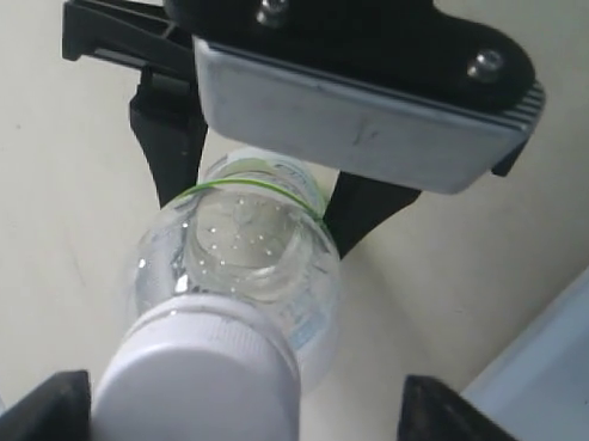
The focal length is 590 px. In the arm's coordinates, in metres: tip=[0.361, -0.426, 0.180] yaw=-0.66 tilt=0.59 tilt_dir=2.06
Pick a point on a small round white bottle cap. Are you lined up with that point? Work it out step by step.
Small round white bottle cap: at (197, 399)
Going straight down, the gripper lands at: (252, 417)
Error right in the picture ≈ -0.001 m
Error up in the picture ≈ 0.009 m
Picture right, in the arm's axes = (cos(yaw), sin(yaw)) = (cos(-0.66), sin(-0.66)) = (0.790, -0.613)
Picture up, in the arm's axes = (-sin(yaw), cos(yaw)) = (0.613, 0.790)
Move = error right · picture right + error up · picture up = -0.001 · (0.790, -0.613) + 0.009 · (0.613, 0.790) = (0.005, 0.008) m
New position = tip + move = (0.361, -0.426) + (0.005, 0.008) = (0.366, -0.418) m
Length of the move = √(0.005² + 0.008²) = 0.009 m
Lined up (within 0.02 m)? 0.009 < 0.02, so yes
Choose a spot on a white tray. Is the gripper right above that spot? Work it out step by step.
White tray: at (556, 389)
Going straight down, the gripper lands at: (252, 417)
Error right in the picture ≈ 0.043 m
Error up in the picture ≈ -0.046 m (as if seen from straight overhead; perspective puts the point's pixel above the landing spot)
Picture right, in the arm's axes = (cos(yaw), sin(yaw)) = (cos(-0.66), sin(-0.66)) = (0.790, -0.613)
Picture up, in the arm's axes = (-sin(yaw), cos(yaw)) = (0.613, 0.790)
Move = error right · picture right + error up · picture up = 0.043 · (0.790, -0.613) + (-0.046) · (0.613, 0.790) = (0.006, -0.063) m
New position = tip + move = (0.361, -0.426) + (0.006, -0.063) = (0.367, -0.489) m
Length of the move = √(0.006² + (-0.063)²) = 0.063 m
Lined up (within 0.02 m)? 0.063 ≥ 0.02, so no
